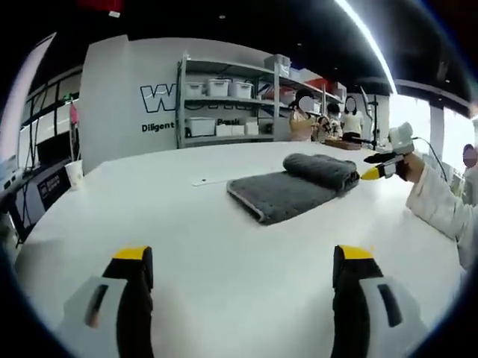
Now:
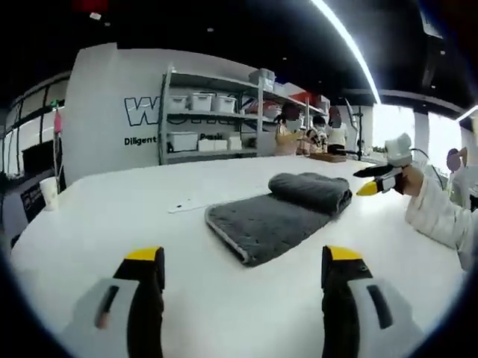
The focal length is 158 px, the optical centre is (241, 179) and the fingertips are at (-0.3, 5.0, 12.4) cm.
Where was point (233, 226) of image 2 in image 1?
[251, 194]
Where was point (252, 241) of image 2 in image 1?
[267, 205]
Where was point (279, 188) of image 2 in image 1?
[293, 166]
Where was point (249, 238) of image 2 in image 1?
[265, 203]
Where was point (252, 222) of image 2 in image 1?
[268, 192]
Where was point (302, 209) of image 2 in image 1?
[312, 184]
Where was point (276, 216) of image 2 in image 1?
[289, 189]
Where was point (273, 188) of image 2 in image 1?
[287, 166]
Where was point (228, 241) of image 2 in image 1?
[247, 203]
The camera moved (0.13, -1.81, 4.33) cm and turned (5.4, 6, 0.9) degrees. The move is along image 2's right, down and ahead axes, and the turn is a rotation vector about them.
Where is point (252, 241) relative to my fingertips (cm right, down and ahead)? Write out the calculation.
Same point in image 1: (267, 205)
Lens distortion: too large to triangulate
Depth by eye ≈ 19.1 cm
Right of the camera ≈ 1.4 cm
Down from the camera ≈ 8.0 cm
Offset = (right, down, depth) - fingertips = (1.4, 8.0, 19.1) - (-0.3, 5.0, 12.4) = (1.7, 3.0, 6.7) cm
Is that point where the fingertips would close? no
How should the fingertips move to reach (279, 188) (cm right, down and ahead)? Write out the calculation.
Same point in image 1: (293, 166)
Lens distortion: small
Corrected for the turn = (293, 166) rotated by (-5.4, -6, -0.9) degrees = (275, 180)
Disparity in y = 180 - 188 = -8 px, too small to triangulate
Depth by eye ≈ 34.3 cm
Right of the camera ≈ 8.4 cm
Down from the camera ≈ 2.1 cm
Offset = (right, down, depth) - fingertips = (8.4, 2.1, 34.3) - (-0.3, 5.0, 12.4) = (8.7, -2.9, 21.9) cm
Is that point where the fingertips would close? no
